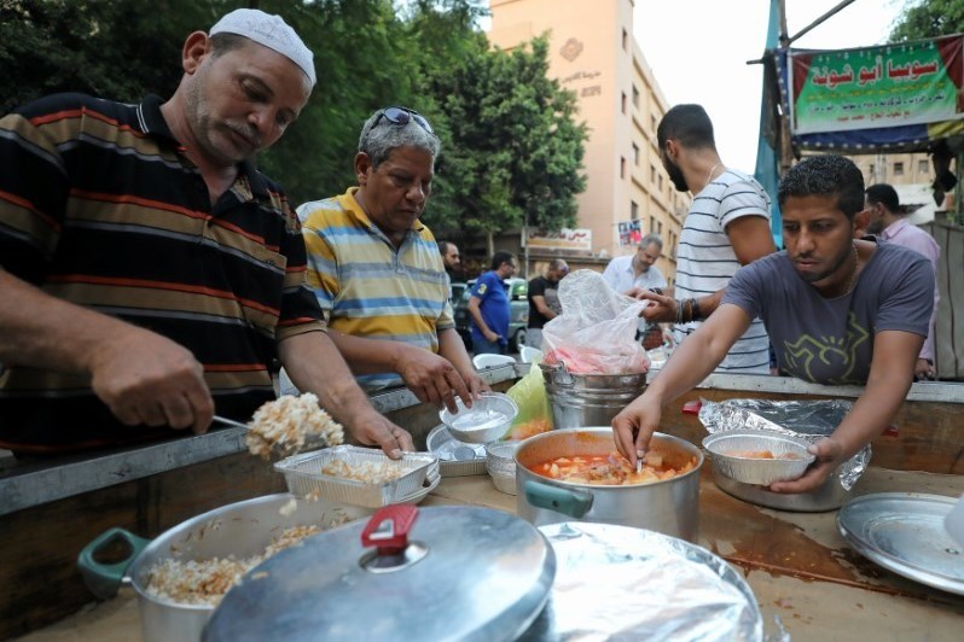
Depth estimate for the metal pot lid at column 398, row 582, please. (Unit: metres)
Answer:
0.566
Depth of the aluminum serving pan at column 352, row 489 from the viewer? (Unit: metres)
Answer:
0.913
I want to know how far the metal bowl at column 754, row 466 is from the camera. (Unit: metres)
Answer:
1.085
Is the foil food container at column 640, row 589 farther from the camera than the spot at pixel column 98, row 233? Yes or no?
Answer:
no
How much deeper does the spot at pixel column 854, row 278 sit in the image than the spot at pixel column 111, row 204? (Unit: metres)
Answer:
0.276
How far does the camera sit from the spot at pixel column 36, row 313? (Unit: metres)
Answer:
0.776
